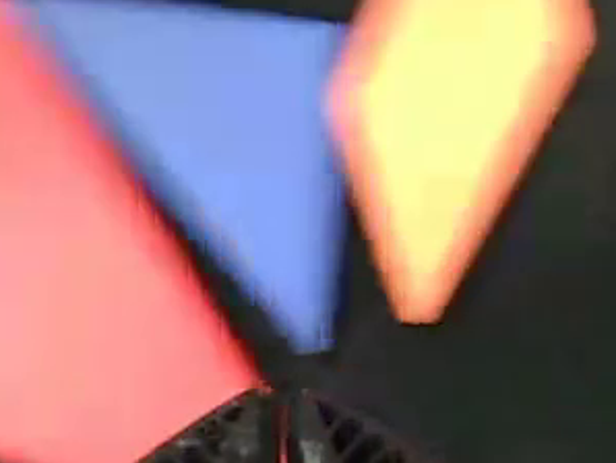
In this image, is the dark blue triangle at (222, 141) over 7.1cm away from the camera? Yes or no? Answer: Yes.
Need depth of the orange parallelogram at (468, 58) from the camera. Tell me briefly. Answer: Close to 14.1cm.
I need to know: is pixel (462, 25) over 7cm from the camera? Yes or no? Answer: Yes.
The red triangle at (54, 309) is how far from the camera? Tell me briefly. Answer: 14.7cm or so.
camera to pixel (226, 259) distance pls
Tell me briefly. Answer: 14.7cm, roughly.
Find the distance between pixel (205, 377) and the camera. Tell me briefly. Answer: Its depth is about 14.7cm.
